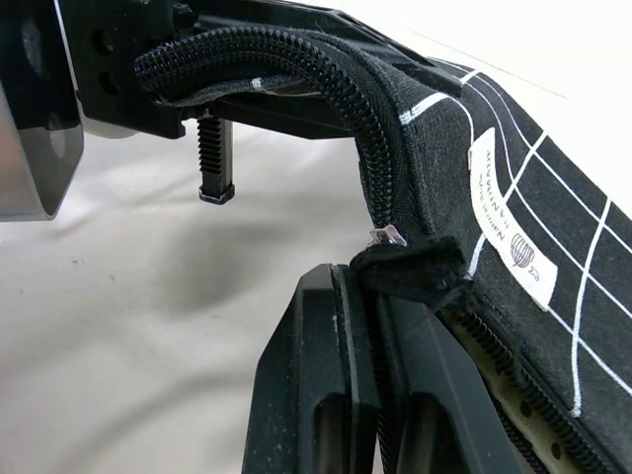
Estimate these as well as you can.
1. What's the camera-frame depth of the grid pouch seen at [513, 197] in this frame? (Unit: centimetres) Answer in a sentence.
The camera sees the grid pouch seen at [513, 197] at a depth of 12.3 centimetres.
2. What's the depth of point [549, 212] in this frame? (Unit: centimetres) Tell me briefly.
The camera sees point [549, 212] at a depth of 13.8 centimetres.
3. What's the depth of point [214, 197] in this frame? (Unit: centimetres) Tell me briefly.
The camera sees point [214, 197] at a depth of 16.0 centimetres.
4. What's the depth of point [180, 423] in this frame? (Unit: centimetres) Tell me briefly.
The camera sees point [180, 423] at a depth of 15.1 centimetres.
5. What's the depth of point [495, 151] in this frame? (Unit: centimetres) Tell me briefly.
The camera sees point [495, 151] at a depth of 12.1 centimetres.
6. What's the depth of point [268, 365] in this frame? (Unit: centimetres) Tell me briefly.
The camera sees point [268, 365] at a depth of 6.3 centimetres.
